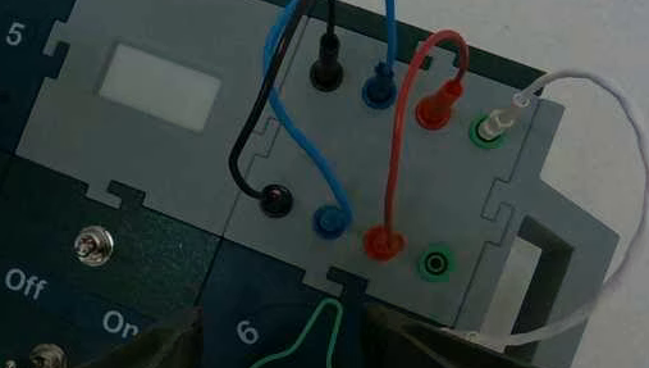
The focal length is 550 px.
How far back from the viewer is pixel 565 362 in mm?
219

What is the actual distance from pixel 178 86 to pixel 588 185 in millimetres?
226

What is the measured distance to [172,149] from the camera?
0.739 ft

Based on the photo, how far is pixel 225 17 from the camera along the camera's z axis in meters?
0.234

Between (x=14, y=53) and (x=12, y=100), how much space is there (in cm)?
2.1

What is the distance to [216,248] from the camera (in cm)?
22.1

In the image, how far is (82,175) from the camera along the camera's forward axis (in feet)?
0.729

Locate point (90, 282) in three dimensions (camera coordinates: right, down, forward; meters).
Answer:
(-0.099, 0.041, 0.216)

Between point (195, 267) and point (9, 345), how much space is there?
3.46 inches

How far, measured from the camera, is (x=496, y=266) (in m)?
0.223

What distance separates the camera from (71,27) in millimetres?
231

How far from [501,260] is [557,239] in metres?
0.024

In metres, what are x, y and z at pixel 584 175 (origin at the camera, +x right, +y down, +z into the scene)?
(0.140, -0.004, 0.317)

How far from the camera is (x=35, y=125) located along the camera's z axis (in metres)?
0.224
